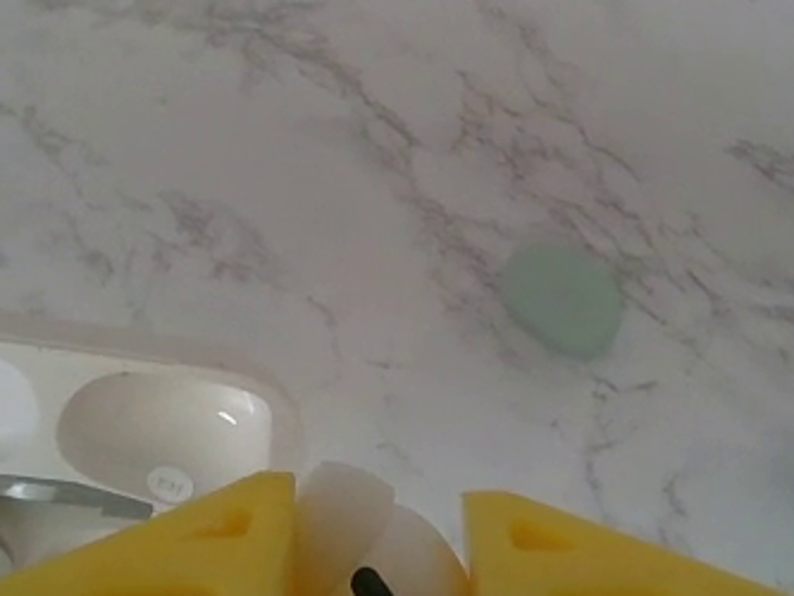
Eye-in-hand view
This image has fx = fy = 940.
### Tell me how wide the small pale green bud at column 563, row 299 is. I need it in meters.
The breadth of the small pale green bud at column 563, row 299 is about 0.062 m.

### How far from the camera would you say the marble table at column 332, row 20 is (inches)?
The distance between the lens and the marble table at column 332, row 20 is 23.1 in.

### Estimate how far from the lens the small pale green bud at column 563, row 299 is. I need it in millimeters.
The z-distance from the camera to the small pale green bud at column 563, row 299 is 452 mm.

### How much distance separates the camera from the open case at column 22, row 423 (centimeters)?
The open case at column 22, row 423 sits 10.7 cm from the camera.

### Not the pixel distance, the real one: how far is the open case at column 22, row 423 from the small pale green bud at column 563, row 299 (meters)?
The 3D distance between the open case at column 22, row 423 and the small pale green bud at column 563, row 299 comes to 0.370 m.

